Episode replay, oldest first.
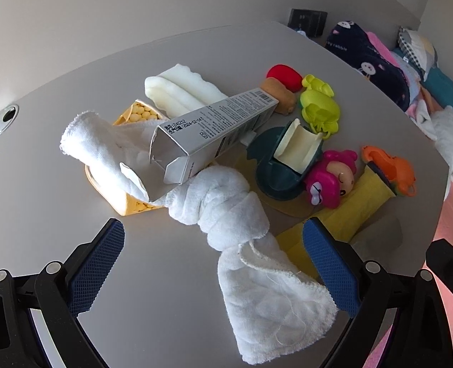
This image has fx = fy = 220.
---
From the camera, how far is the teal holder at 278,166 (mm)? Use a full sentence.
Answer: The distance between the lens and the teal holder at 278,166 is 175 millimetres.
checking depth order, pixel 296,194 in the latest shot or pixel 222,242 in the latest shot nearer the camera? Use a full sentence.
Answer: Of pixel 222,242 in the latest shot and pixel 296,194 in the latest shot, the one nearer the lens is pixel 222,242 in the latest shot.
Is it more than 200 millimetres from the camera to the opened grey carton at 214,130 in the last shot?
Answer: No.
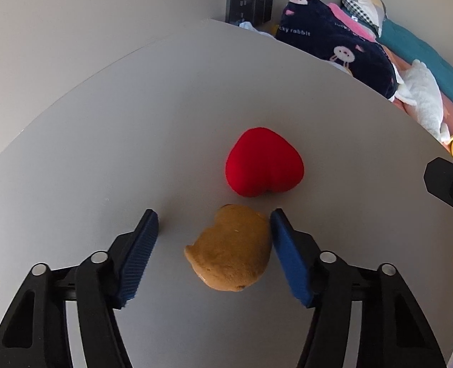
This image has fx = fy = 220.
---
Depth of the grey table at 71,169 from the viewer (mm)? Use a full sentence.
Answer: The camera is separated from the grey table at 71,169 by 133 millimetres.
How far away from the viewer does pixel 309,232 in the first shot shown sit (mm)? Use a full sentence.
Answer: Judging by eye, pixel 309,232 in the first shot shown is 106 millimetres from the camera.
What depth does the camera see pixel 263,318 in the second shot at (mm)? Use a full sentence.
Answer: The distance between the lens and pixel 263,318 in the second shot is 104 millimetres.
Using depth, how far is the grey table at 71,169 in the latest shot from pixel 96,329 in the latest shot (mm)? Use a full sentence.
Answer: Measured in 3D, the distance from the grey table at 71,169 in the latest shot to pixel 96,329 in the latest shot is 130 millimetres.
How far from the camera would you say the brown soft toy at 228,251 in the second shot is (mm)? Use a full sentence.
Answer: The brown soft toy at 228,251 in the second shot sits 97 millimetres from the camera.
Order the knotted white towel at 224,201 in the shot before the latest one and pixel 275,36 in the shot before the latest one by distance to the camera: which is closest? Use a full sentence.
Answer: Between pixel 275,36 in the shot before the latest one and the knotted white towel at 224,201 in the shot before the latest one, the nearer to the camera turns out to be the knotted white towel at 224,201 in the shot before the latest one.
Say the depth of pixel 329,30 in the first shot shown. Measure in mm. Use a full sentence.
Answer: Measured from the camera, pixel 329,30 in the first shot shown is 523 millimetres away.
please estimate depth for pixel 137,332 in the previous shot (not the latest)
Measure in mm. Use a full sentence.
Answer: The picture puts pixel 137,332 in the previous shot (not the latest) at a depth of 119 millimetres.
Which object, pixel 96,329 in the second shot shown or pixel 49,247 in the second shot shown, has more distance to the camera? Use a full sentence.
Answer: Between pixel 96,329 in the second shot shown and pixel 49,247 in the second shot shown, the more distant from the lens is pixel 49,247 in the second shot shown.
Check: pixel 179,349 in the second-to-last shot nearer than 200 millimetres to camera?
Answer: Yes.
